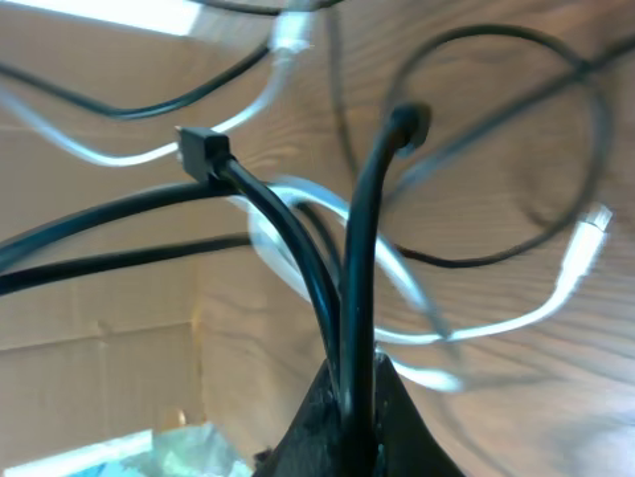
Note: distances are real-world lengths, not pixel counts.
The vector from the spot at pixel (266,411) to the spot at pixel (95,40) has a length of 75 cm.
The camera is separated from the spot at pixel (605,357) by 20 cm.
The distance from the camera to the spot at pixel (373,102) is 35 cm.
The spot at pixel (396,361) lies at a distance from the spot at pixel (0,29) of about 88 cm.
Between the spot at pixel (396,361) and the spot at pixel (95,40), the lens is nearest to the spot at pixel (396,361).
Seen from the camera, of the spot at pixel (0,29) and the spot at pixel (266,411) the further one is the spot at pixel (0,29).
